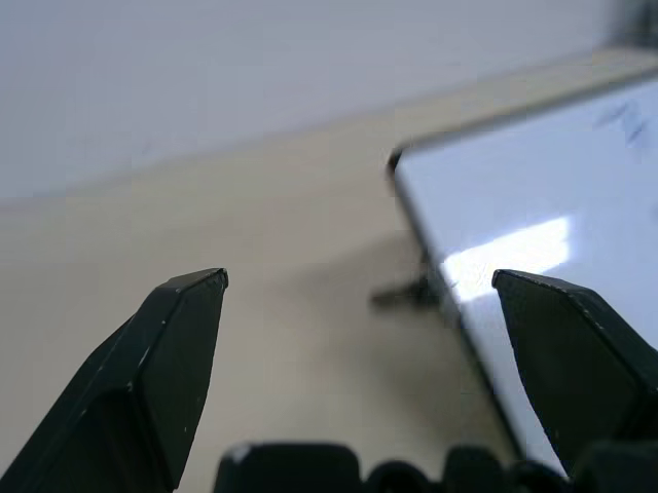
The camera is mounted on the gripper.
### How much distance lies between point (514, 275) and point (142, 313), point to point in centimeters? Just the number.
8.3

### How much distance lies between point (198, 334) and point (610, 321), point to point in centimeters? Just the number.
7.8

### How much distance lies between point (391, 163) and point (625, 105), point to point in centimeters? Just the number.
12.7

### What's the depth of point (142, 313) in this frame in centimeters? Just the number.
7.1

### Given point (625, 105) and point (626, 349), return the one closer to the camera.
point (626, 349)

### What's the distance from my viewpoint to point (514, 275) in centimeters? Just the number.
9.8

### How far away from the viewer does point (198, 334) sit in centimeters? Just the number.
8.4

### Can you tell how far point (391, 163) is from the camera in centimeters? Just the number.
19.3

